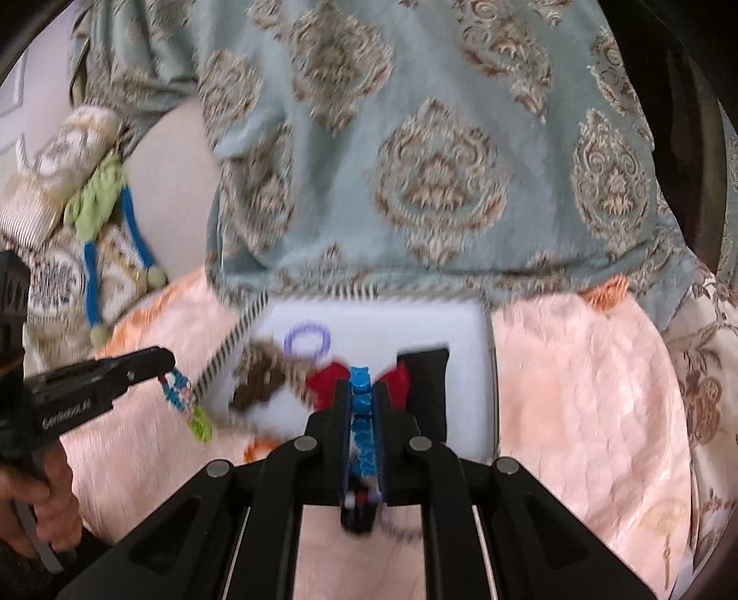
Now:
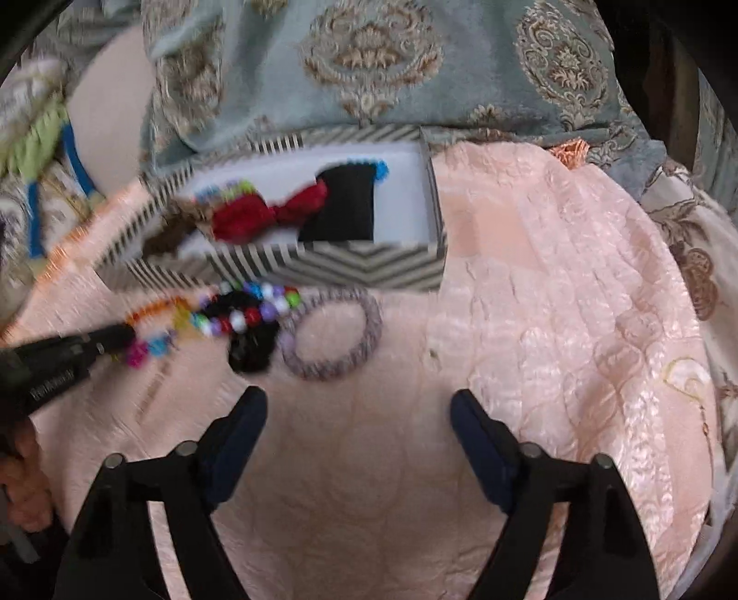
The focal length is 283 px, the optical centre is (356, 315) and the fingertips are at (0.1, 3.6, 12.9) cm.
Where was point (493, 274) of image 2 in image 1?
[528, 460]
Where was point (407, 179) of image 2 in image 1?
[472, 348]
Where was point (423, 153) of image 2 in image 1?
[488, 327]
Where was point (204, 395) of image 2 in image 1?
[322, 544]
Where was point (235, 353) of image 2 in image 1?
[347, 520]
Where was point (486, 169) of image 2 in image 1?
[538, 334]
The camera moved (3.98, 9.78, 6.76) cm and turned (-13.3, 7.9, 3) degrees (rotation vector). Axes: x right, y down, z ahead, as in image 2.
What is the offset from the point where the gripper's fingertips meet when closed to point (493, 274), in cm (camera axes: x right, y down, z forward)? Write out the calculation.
In image 1: (528, 460)
Lens distortion: too large to triangulate
Depth: about 16.7 cm
Right of the camera: about 8.9 cm
Down from the camera: about -2.7 cm
From the fingertips = (right, down, depth) - fingertips = (8.9, -2.7, 16.7) - (0.1, 3.6, 12.9) = (8.8, -6.3, 3.8) cm
Between the fingers? no
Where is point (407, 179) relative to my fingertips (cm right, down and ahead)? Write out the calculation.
In image 1: (472, 348)
Lens distortion: too large to triangulate
Depth: about 25.4 cm
Right of the camera: about 5.0 cm
Down from the camera: about -13.5 cm
From the fingertips = (right, down, depth) - fingertips = (5.0, -13.5, 25.4) - (0.1, 3.6, 12.9) = (4.9, -17.1, 12.5) cm
Between the fingers? no
